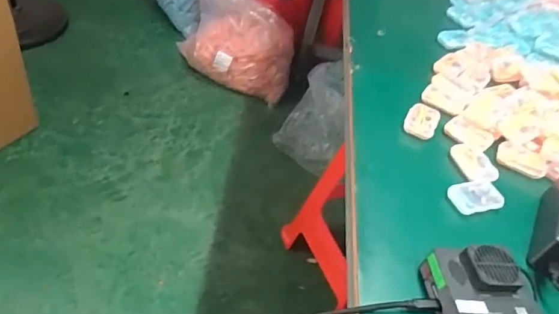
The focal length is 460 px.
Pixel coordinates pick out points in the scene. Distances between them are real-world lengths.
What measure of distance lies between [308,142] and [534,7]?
2.731 feet

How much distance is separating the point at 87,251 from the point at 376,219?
930 mm

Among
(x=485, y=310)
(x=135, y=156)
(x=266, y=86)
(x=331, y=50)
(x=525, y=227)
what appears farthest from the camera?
(x=331, y=50)

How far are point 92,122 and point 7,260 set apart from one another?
56.1cm

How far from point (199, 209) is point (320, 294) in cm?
44.0

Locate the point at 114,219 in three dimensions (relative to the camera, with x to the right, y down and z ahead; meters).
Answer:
(-0.482, 0.182, 1.268)

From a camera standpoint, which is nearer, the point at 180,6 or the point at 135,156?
the point at 135,156

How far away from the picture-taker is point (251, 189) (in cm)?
145.6

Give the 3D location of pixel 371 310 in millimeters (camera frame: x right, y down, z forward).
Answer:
(78, 135, 416)

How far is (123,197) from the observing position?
1339mm

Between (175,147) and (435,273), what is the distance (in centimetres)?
122.8

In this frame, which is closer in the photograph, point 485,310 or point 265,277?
point 485,310

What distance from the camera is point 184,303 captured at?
114.7cm

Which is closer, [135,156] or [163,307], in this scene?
[163,307]

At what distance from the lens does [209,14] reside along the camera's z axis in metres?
1.78

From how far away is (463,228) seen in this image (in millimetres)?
519

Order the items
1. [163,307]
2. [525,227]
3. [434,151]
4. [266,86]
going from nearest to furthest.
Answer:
[525,227]
[434,151]
[163,307]
[266,86]

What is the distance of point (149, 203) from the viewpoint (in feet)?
4.53

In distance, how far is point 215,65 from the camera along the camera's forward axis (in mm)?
1722

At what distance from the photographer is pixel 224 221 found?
1.38 metres

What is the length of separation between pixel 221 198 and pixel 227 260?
225mm

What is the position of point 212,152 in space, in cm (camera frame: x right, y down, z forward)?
(-24.1, -1.5, 156.8)

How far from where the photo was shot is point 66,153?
143.4cm
